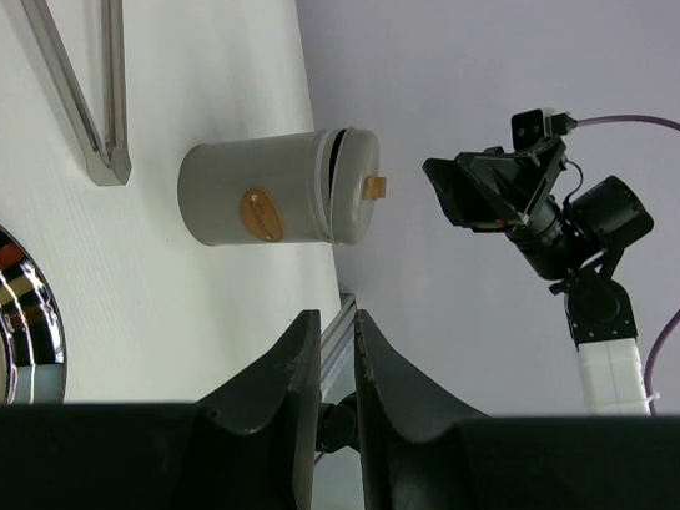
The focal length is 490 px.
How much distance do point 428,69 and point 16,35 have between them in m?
0.55

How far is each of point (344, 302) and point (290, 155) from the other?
1.643 feet

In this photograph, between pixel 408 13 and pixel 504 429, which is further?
pixel 408 13

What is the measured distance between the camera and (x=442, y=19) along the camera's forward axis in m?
0.69

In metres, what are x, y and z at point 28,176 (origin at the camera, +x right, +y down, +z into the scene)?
(-0.208, -0.052, 0.319)

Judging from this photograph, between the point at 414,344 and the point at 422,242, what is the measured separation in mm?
201

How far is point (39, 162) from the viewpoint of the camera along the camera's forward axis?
32.6 centimetres

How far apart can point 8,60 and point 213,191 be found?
0.573 feet

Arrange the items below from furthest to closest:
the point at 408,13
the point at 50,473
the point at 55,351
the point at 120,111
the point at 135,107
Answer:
the point at 408,13, the point at 135,107, the point at 120,111, the point at 55,351, the point at 50,473

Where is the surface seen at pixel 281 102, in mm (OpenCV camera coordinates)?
(-79, -206, 659)

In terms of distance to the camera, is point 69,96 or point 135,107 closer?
point 69,96

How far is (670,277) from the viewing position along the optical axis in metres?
0.71

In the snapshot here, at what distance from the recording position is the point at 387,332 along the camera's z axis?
91.0 centimetres

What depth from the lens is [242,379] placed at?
91 millimetres

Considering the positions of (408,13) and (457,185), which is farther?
(408,13)

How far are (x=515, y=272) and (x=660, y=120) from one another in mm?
286

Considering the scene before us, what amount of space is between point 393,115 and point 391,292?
30.6 cm

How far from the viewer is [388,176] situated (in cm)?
80.1

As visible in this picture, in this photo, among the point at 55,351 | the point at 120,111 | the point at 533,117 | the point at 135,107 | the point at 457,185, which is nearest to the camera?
the point at 55,351

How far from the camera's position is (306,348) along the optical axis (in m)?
0.11

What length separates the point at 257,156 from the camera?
42.5cm

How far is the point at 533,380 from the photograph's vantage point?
0.84m

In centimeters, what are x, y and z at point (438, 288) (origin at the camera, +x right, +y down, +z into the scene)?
(16.9, 5.8, 84.1)
